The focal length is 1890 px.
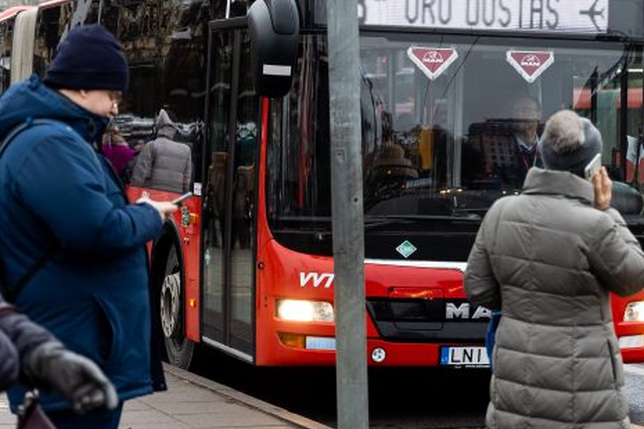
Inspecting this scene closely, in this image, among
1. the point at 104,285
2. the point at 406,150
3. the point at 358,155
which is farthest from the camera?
the point at 406,150

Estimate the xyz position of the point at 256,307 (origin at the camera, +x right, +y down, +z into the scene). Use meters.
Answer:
(-0.40, 0.57, 11.61)

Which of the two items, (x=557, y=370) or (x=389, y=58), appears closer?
(x=557, y=370)

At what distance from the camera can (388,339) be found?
11196mm

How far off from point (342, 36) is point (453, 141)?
3.96 metres

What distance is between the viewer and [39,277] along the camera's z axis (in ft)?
18.3

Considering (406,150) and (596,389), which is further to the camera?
(406,150)

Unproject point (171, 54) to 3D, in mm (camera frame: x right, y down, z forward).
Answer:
(-1093, -1160, 13771)

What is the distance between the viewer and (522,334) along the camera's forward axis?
5.97 meters

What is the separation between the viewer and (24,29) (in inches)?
733

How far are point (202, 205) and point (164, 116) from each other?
1.33 m

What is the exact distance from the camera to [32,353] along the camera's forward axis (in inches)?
158

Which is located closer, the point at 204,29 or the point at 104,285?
the point at 104,285

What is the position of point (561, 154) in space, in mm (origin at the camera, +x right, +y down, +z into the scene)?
(771, -194, 6041)

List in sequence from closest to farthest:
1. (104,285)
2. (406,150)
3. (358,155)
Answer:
1. (104,285)
2. (358,155)
3. (406,150)

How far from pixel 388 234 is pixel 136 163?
3633 millimetres

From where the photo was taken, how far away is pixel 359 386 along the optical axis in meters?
7.36

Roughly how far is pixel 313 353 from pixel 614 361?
5.51 m

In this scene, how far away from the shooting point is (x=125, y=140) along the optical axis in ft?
49.5

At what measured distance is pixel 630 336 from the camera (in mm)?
11492

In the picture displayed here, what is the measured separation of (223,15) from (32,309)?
708 cm

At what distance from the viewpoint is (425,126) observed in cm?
1111

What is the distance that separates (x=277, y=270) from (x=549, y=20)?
2242mm
